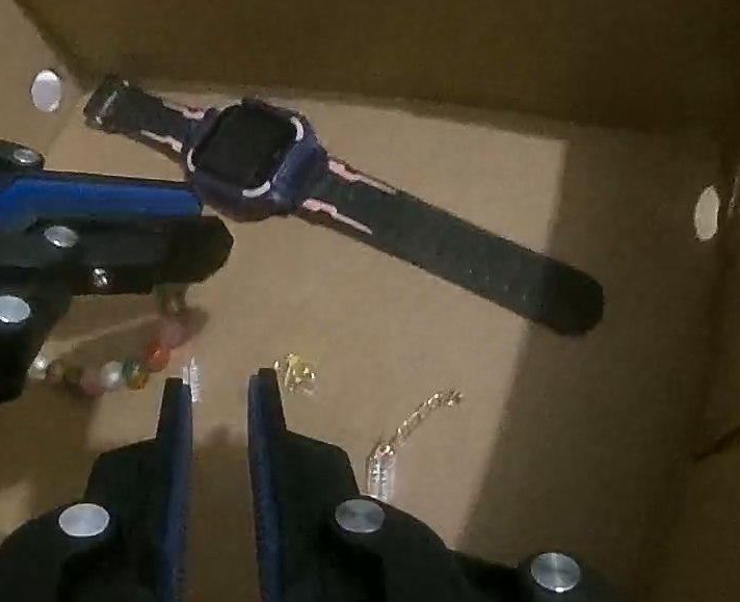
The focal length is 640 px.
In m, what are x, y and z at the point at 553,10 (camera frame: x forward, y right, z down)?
(0.155, 0.053, -0.074)

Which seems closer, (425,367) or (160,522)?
(160,522)

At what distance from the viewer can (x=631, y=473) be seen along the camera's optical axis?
162 millimetres

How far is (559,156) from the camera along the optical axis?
20.0 cm

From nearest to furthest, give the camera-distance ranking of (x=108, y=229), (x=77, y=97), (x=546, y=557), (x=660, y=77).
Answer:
(x=546, y=557) < (x=108, y=229) < (x=660, y=77) < (x=77, y=97)

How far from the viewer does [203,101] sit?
24.3 cm

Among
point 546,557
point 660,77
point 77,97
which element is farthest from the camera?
point 77,97

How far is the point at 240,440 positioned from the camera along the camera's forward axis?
0.193 m

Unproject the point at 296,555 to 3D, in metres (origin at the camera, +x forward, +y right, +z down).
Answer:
(0.080, -0.008, 0.033)

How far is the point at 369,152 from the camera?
21.7 centimetres

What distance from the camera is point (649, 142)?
0.616 ft

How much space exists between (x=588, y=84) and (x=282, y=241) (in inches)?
4.43

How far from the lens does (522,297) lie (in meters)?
0.187

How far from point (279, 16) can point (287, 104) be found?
0.145ft

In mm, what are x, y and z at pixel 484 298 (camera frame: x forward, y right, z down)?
(191, 35, 0)

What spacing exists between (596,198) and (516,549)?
0.106 metres

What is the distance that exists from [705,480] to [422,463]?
0.259 ft

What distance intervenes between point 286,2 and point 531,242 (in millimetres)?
105

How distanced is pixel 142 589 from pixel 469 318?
13.5cm

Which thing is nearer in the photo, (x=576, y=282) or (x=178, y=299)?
(x=576, y=282)

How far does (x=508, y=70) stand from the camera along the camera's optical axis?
183 mm

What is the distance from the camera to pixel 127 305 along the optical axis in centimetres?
20.3
